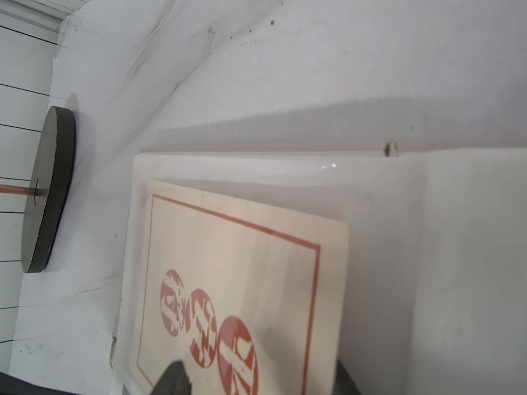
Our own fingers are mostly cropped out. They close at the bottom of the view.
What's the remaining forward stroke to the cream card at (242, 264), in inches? 1.4 in
